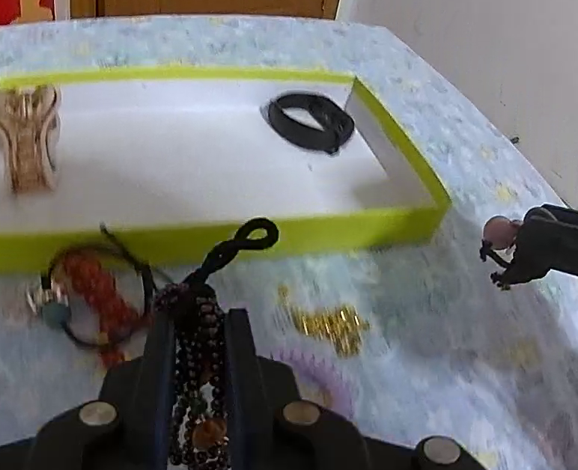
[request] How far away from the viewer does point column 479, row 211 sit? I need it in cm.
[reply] 33.0
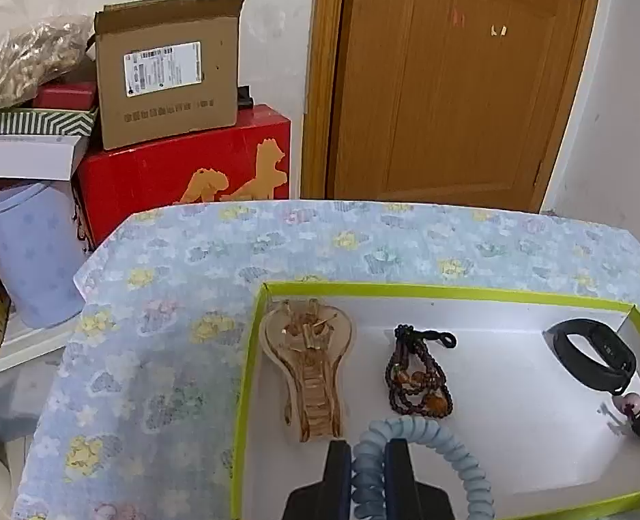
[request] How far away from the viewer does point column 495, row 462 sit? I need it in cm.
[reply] 18.5
